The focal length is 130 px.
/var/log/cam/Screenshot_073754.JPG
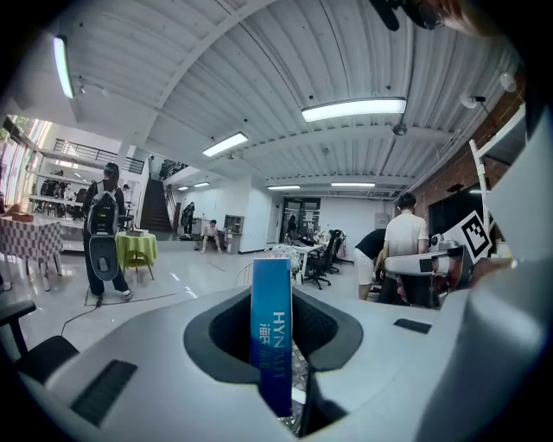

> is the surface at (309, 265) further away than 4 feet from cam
Yes.
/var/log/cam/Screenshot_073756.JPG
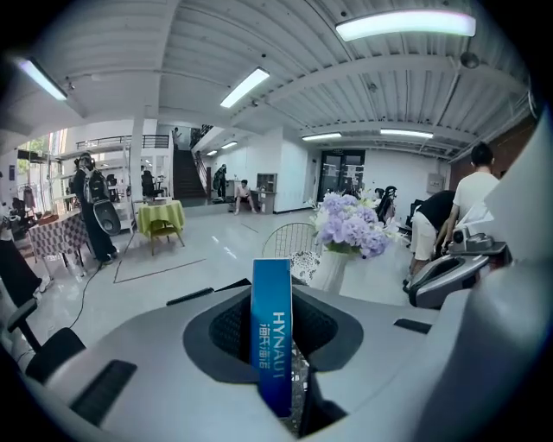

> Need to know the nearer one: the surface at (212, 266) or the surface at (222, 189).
surface at (212, 266)
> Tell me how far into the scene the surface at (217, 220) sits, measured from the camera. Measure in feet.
10.6
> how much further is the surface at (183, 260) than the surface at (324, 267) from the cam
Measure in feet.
4.0
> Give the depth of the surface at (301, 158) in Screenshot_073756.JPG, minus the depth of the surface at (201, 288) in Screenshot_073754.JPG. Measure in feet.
8.1
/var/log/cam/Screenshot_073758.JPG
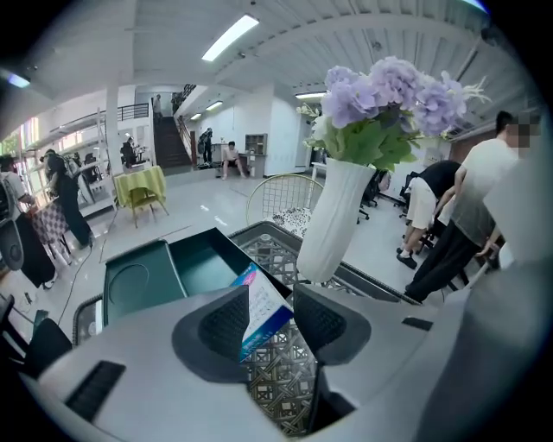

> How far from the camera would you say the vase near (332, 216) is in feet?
0.6
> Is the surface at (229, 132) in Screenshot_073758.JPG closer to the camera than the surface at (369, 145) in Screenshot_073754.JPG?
No.
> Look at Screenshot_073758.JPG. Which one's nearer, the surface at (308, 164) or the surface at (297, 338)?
surface at (297, 338)
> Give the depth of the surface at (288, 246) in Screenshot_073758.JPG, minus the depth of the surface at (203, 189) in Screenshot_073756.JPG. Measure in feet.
-17.0
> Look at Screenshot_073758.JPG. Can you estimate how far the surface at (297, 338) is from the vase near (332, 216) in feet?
0.7
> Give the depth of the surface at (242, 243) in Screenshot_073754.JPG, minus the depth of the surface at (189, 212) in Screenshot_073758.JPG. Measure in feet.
8.3
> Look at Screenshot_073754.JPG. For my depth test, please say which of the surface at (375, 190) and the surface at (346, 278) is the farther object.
surface at (375, 190)
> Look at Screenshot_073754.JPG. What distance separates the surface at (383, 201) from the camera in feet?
14.1
